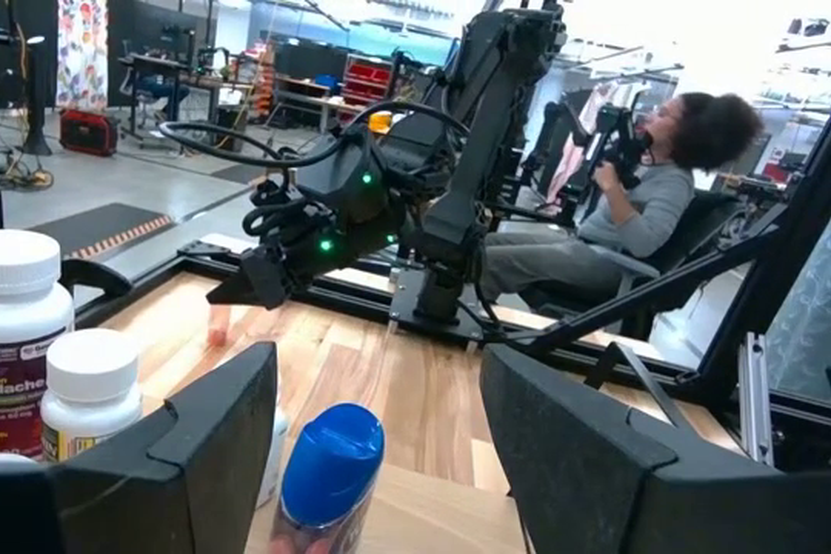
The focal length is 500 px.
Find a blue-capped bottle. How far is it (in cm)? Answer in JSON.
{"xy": [337, 453], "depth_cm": 22.2}
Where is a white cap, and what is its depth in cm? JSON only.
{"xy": [3, 262], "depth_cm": 24.9}
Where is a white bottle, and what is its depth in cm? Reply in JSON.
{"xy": [91, 400], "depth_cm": 24.6}
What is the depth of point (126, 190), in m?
3.766
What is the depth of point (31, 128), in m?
3.715
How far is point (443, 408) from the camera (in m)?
0.512
